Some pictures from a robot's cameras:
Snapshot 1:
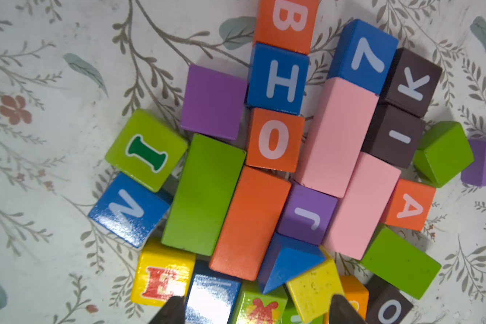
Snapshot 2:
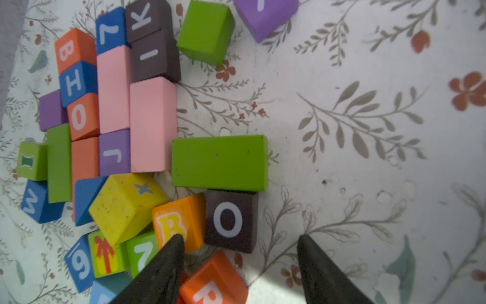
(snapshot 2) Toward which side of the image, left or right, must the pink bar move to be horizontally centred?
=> right
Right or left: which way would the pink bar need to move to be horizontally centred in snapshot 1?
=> left
